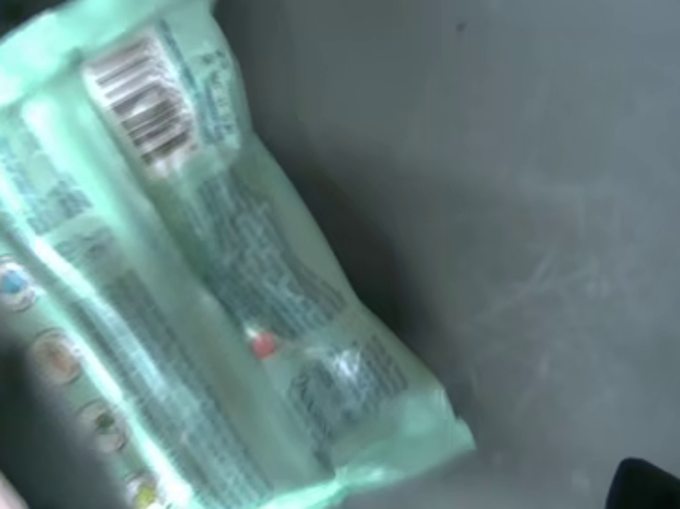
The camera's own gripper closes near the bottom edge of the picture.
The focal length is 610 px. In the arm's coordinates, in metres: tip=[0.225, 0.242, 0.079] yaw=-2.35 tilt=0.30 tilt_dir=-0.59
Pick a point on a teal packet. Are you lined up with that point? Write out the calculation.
Teal packet: pixel (81, 174)
Where the gripper would land: (281, 405)
Gap right in the image ≈ -0.041 m
Gap up in the image ≈ 0.049 m
Image right, in the arm's axes = (cos(yaw), sin(yaw)) = (cos(-2.35), sin(-2.35)) = (-0.703, -0.711)
Image up, in the arm's axes = (-sin(yaw), cos(yaw)) = (0.711, -0.703)
Move = gap right · image right + gap up · image up = -0.041 · (-0.703, -0.711) + 0.049 · (0.711, -0.703) = (0.064, -0.005) m
Target = tip + move = (0.225, 0.242) + (0.064, -0.005) = (0.289, 0.237) m
Distance to move = √(0.064² + (-0.005)²) = 0.064 m
Lined up (within 0.02 m)? 0.064 ≥ 0.02, so no
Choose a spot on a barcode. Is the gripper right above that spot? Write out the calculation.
Barcode: pixel (131, 75)
Where the gripper would land: (281, 405)
Gap right in the image ≈ -0.030 m
Gap up in the image ≈ 0.069 m
Image right, in the arm's axes = (cos(yaw), sin(yaw)) = (cos(-2.35), sin(-2.35)) = (-0.703, -0.711)
Image up, in the arm's axes = (-sin(yaw), cos(yaw)) = (0.711, -0.703)
Move = gap right · image right + gap up · image up = -0.030 · (-0.703, -0.711) + 0.069 · (0.711, -0.703) = (0.070, -0.027) m
Target = tip + move = (0.225, 0.242) + (0.070, -0.027) = (0.295, 0.215) m
Distance to move = √(0.070² + (-0.027)²) = 0.075 m
Lined up (within 0.02 m)? 0.075 ≥ 0.02, so no
